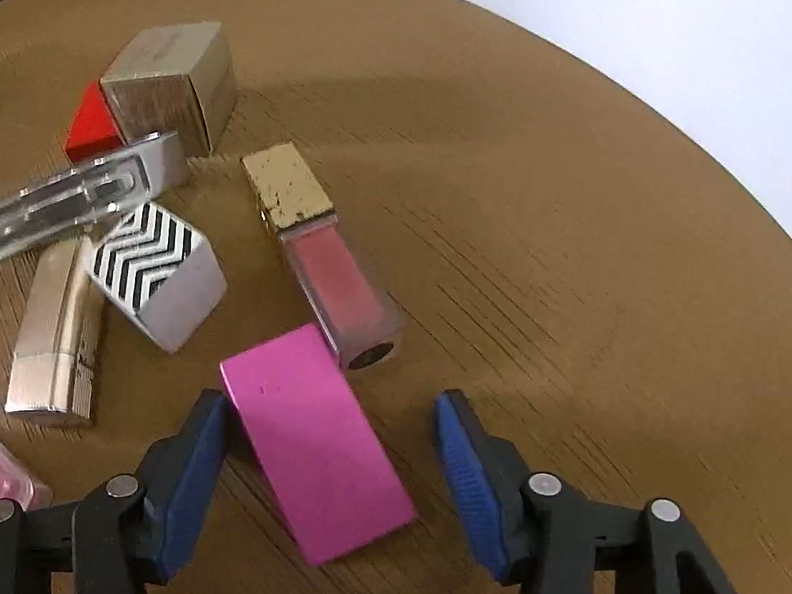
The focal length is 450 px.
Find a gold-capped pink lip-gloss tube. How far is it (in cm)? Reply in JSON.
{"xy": [319, 256], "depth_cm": 13.4}
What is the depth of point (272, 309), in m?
0.145
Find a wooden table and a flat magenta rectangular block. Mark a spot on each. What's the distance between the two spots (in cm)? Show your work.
Wooden table: pixel (584, 231), depth ~ 16.1 cm
Flat magenta rectangular block: pixel (316, 442), depth ~ 11.2 cm
Gap across the image ~ 12.4 cm
Depth gap = 16.1 - 11.2 = 4.9 cm
Distance = sqrt(gap across the image**2 + depth gap**2) = sqrt(12.4**2 + 4.9**2) = 13.3 cm
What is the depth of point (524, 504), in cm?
7.1
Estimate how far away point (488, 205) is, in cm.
16.9
